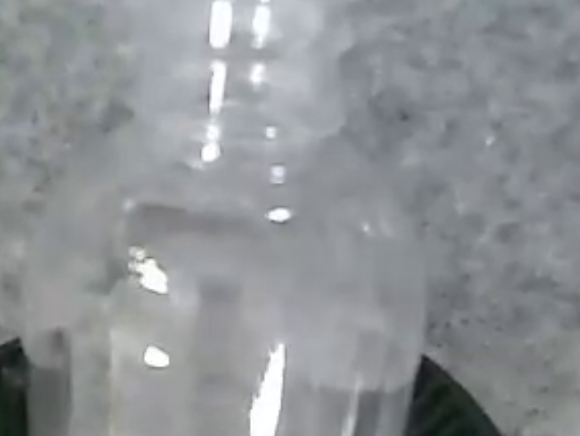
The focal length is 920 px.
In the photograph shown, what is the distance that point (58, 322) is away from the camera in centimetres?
11.9

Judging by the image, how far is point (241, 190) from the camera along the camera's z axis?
0.113 metres

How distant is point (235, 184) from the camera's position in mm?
113

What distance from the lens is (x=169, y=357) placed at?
121mm

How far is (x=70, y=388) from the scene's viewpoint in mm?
121

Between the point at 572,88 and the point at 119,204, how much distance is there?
58mm

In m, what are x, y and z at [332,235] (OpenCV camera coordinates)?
(0.005, 0.002, 0.116)

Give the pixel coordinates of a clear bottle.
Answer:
(218, 274)

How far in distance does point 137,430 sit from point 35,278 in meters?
0.025

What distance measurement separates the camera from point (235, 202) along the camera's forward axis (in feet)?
0.372

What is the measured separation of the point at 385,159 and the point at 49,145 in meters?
0.043

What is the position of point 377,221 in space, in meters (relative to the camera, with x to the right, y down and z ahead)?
(0.011, 0.000, 0.117)

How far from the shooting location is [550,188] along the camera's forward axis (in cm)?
12.3

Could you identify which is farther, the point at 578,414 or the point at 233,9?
the point at 578,414

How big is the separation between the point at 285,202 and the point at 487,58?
0.098 ft

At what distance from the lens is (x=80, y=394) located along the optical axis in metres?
0.122
